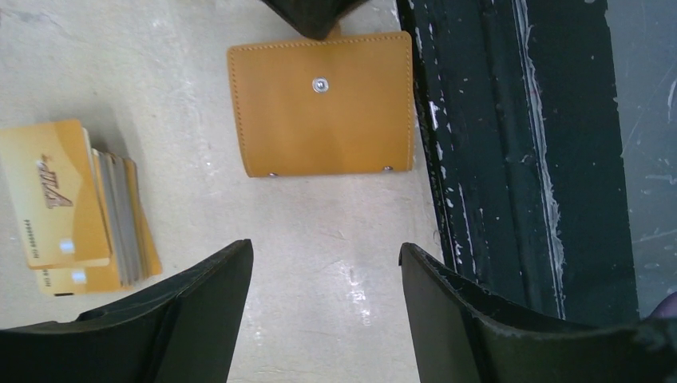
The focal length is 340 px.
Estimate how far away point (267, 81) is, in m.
0.188
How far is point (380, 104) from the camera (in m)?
0.193
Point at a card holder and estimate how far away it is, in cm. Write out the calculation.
Position in the image: (322, 101)
Endpoints: (234, 112), (412, 100)
Size in pixels = sqrt((412 - 234)^2 + (112 - 100)^2) = 178 px
Physical size ≈ 10.0 cm
Distance = focal length * physical size / size in pixels = 340 * 10.0 / 178 = 19.1 cm
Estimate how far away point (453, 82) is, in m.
0.212
